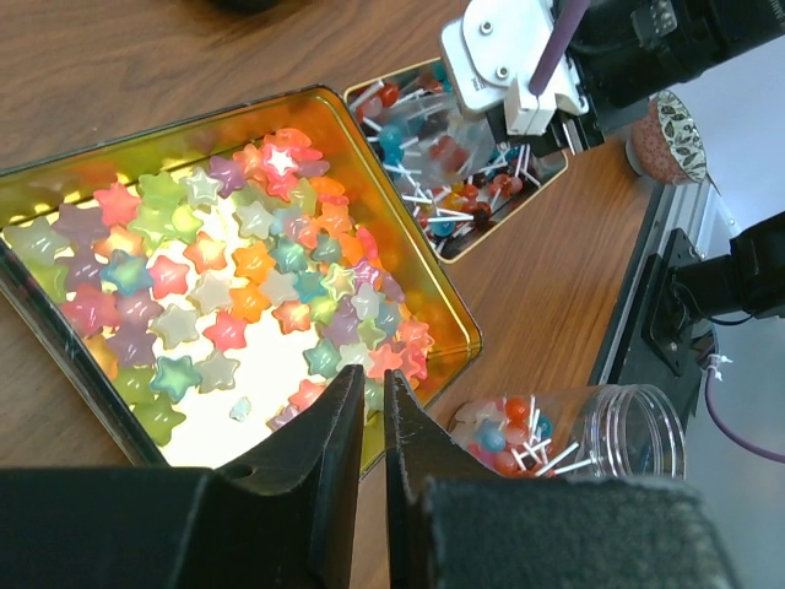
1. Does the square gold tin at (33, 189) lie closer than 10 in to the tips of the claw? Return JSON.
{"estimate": true}
